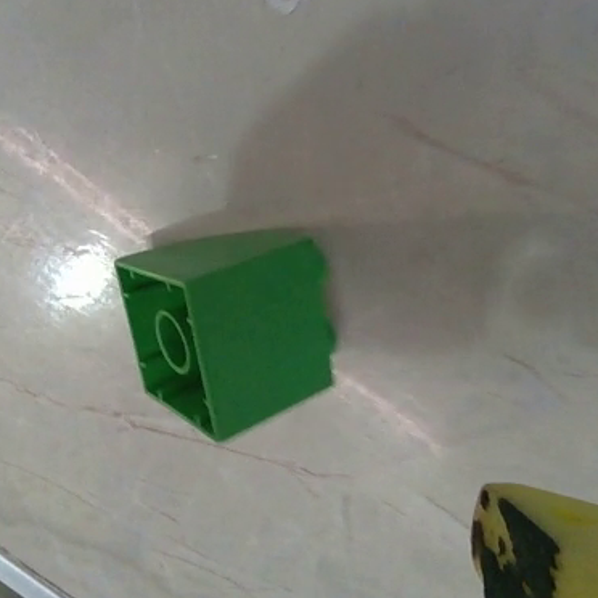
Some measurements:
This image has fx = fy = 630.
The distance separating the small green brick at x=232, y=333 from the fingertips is 3.3 cm.
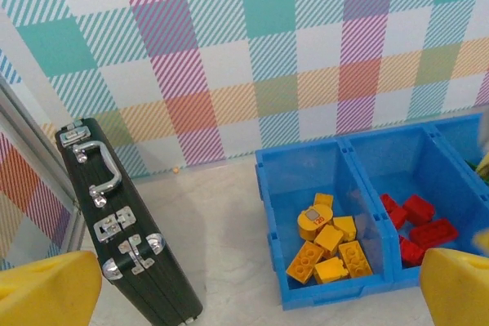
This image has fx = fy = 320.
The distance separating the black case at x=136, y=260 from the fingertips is 26.9 cm.
